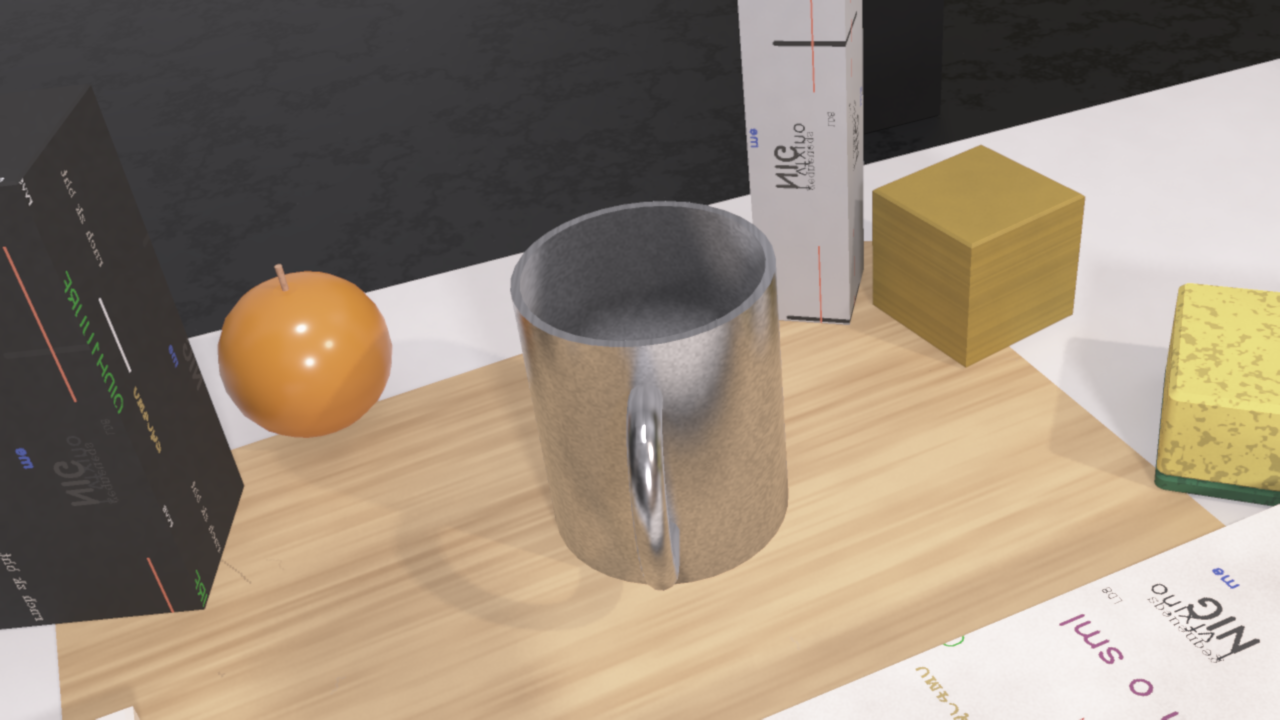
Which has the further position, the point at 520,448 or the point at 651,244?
the point at 520,448

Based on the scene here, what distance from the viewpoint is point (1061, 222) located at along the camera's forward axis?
486 mm

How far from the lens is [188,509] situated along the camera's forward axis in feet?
1.42

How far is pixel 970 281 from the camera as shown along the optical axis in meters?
0.47

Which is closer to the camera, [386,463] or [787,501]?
[787,501]

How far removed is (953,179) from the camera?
1.655 feet

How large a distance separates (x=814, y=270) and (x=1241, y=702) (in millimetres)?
234

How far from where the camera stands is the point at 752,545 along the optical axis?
1.406 feet

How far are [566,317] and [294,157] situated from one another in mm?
1821

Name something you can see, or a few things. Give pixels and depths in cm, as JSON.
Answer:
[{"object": "mug", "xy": [654, 380], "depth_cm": 37.6}]

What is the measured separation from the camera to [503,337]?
1.809ft

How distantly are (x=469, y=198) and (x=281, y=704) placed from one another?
161.5 cm

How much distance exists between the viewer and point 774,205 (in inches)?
19.88

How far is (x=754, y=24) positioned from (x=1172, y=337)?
7.15 inches

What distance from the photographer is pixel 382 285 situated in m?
1.80

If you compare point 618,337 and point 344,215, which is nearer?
point 618,337

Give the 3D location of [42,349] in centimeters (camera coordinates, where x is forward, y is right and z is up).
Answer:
(37.4, -17.1, 0.3)

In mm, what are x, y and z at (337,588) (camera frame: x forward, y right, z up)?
(440, -102, -77)
